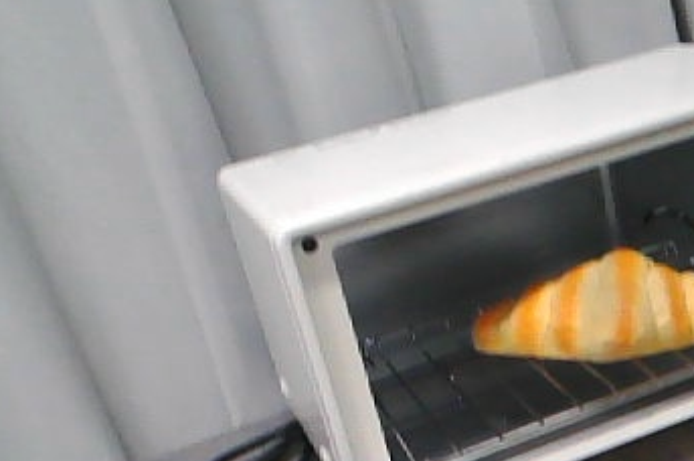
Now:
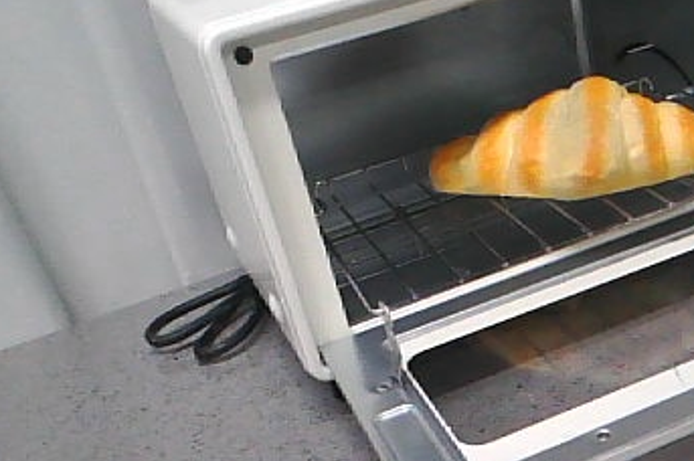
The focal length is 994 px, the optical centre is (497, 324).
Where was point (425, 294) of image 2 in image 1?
[466, 447]
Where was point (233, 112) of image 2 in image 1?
[298, 290]
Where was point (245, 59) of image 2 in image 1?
[311, 246]
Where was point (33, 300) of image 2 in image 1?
[96, 444]
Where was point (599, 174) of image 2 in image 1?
[630, 340]
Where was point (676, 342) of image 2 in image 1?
out of view
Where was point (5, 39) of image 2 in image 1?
[88, 208]
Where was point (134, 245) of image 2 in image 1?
[192, 392]
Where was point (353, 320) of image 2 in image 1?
out of view
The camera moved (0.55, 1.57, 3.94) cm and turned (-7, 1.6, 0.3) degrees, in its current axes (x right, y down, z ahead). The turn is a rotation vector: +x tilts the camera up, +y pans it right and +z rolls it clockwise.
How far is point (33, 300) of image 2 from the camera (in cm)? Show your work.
In image 1: (96, 444)
Lens distortion: small
Without the rotation = (96, 444) rotated by (7, -1.6, -0.3) degrees = (67, 325)
Shift in x = 67 - 33 = 34 px
Pixels from centre = 67 - 497 = -430 px
Depth = (focal length * move right - pixels from centre * move ahead) / shift = (994 * 0.55 - (-430) * 3.94) / 34 = (546.7 - (-1694.2)) / 34 = 2240.9 / 34 = 65.9 cm
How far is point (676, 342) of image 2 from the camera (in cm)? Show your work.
In image 1: out of view, so can't triangulate
Depth by eye: about 51.5 cm
